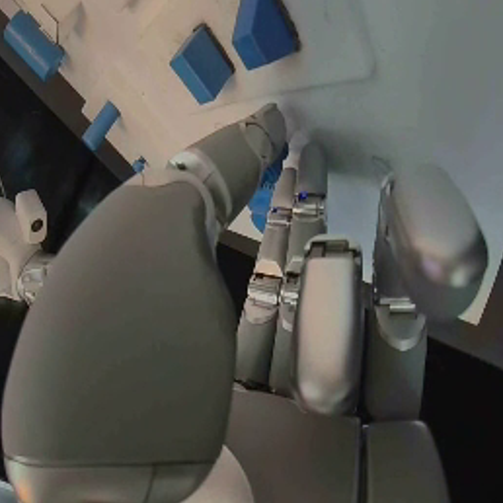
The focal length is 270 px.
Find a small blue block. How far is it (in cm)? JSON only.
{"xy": [203, 67], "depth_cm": 10.2}
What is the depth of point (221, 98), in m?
0.136
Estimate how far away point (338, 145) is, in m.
0.117
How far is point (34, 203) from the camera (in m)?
0.313
